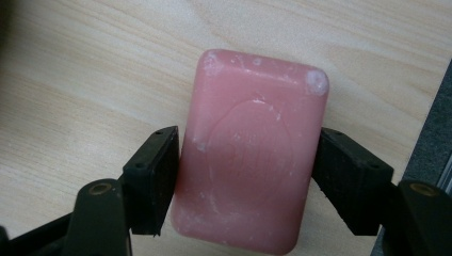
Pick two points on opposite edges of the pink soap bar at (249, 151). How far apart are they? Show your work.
True size ~ 4.5 cm
Edges: (184, 138), (313, 164)
Apparent size = sqrt((313 - 184)**2 + (164 - 138)**2) = 132 px
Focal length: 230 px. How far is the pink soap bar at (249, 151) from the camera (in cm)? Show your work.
Depth = focal length * true size / apparent size = 230 * 4.5 / 132 = 7.8 cm
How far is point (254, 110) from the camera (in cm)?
7.7
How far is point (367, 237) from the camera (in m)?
0.115
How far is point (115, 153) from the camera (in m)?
0.120
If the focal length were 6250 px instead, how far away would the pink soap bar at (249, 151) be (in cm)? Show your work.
Depth = focal length * true size / apparent size = 6250 * 4.5 / 132 = 213.1 cm
